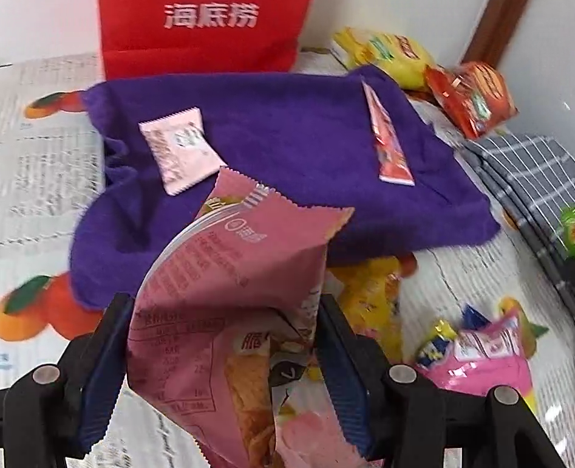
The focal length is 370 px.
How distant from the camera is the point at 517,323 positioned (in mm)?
218

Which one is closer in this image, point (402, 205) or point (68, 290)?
point (68, 290)

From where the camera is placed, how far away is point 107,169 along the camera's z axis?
0.770 feet

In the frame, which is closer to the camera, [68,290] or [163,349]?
[163,349]

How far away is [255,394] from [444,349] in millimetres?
168

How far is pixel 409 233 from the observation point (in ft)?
0.949

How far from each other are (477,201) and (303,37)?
0.361 m

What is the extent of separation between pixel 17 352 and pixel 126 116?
22.8 centimetres

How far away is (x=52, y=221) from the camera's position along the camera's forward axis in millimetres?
241

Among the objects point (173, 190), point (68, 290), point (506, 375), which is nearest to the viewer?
point (506, 375)

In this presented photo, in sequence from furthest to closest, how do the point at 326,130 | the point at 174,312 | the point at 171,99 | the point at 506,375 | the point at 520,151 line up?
the point at 520,151, the point at 326,130, the point at 171,99, the point at 506,375, the point at 174,312

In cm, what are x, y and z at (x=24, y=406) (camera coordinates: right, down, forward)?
(-5.1, 3.7, 5.6)

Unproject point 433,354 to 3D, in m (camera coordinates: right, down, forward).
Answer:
(0.095, 0.076, 0.216)

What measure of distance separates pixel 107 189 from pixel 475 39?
2.476 feet

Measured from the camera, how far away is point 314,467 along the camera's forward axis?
173mm

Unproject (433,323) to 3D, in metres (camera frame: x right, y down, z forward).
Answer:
(0.118, 0.071, 0.276)

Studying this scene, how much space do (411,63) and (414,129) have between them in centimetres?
17.2

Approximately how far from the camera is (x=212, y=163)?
11.51 inches

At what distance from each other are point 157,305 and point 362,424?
0.185 feet

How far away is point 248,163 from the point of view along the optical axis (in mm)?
324

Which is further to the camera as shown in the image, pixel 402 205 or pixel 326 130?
pixel 326 130

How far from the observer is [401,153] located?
0.365m

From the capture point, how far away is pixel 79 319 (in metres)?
0.206
